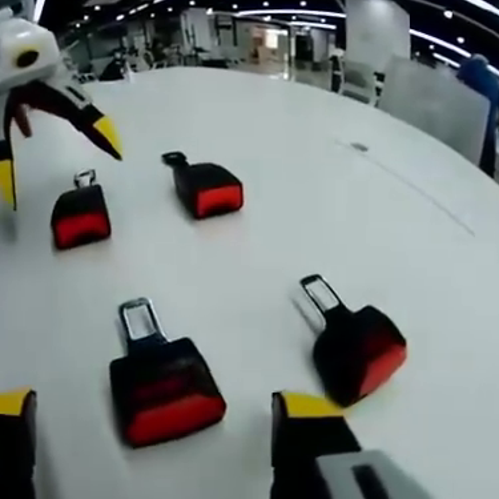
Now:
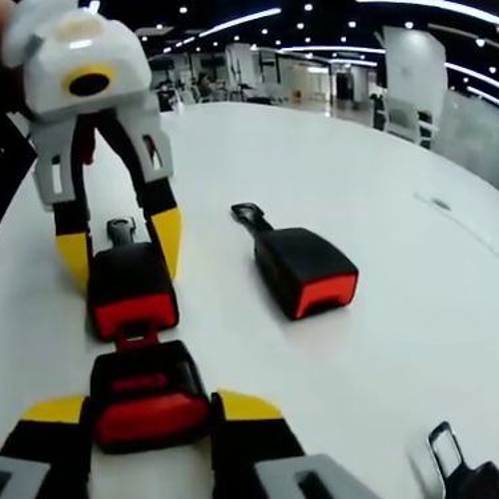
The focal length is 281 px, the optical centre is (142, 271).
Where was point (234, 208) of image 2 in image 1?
[165, 155]
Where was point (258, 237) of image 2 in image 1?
[178, 172]
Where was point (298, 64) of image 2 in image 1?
[256, 26]
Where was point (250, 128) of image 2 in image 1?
[194, 91]
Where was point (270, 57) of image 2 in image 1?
[227, 21]
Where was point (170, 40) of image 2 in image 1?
[124, 7]
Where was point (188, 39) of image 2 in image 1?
[142, 6]
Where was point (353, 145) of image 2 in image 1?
[289, 102]
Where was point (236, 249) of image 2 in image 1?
[164, 183]
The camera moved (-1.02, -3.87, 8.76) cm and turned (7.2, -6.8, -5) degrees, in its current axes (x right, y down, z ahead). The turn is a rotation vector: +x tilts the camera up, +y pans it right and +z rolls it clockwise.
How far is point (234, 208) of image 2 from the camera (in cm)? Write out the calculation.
Match in image 1: (165, 155)
Lens distortion: too large to triangulate
Estimated depth ≈ 26.7 cm
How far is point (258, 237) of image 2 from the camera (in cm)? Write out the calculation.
Match in image 1: (178, 172)
Lens distortion: too large to triangulate
Estimated depth ≈ 18.9 cm
